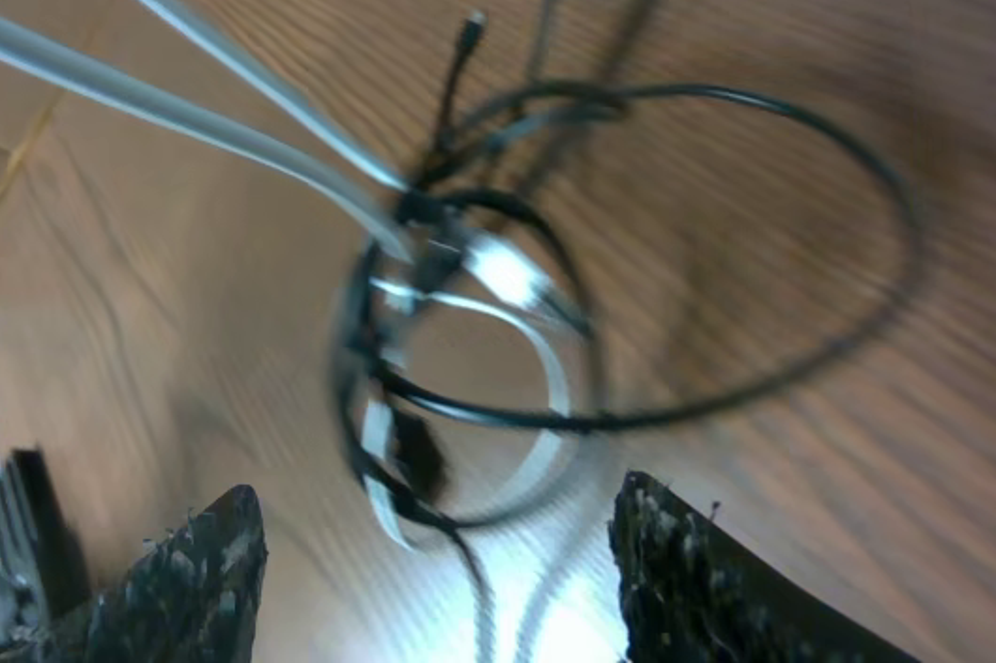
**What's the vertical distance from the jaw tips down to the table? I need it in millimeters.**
188 mm

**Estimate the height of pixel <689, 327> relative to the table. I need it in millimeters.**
0 mm

